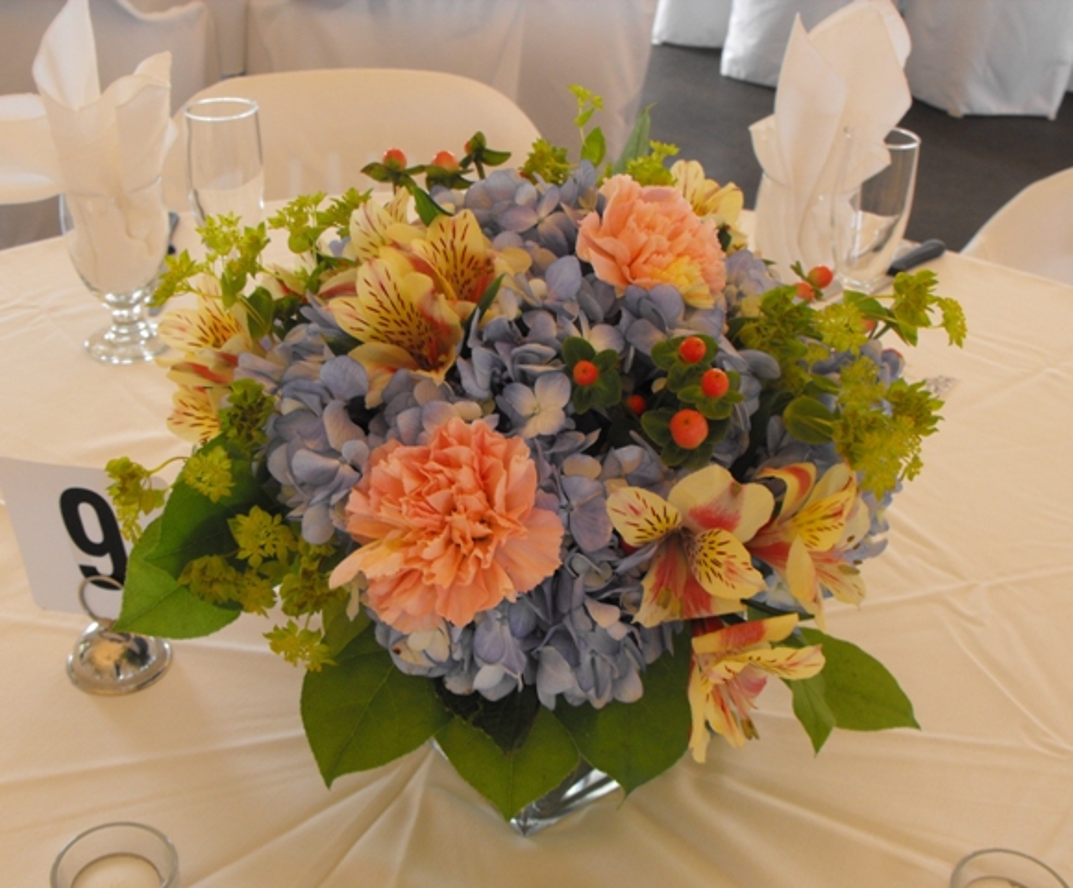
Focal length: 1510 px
Q1. depth of the champagne flute located at (872, 209) relative to the peach carnation located at (448, 528), how much more
[cm] No need to be exact. Spell it out.
A1. Forty-four centimetres

Q2. depth of pixel (851, 98) relative to pixel (768, 393), how much more
[cm] No need to be exact. Spell it out.
A2. Thirty-seven centimetres

Q3. distance from the champagne flute located at (872, 209) to the glass vase located at (565, 800), in cm? No need to be exact. Spell it out.
A3. Fifty centimetres

Q4. Please give distance of the green foliage sprig located at (857, 382) from the peach carnation located at (448, 528). [cm] No need to be exact. Spell it out.
A4. Seventeen centimetres

Q5. how far away is the green foliage sprig located at (857, 382) from the camera in this shot
[cm] No need to be exact. Spell it out.
A5. Sixty centimetres

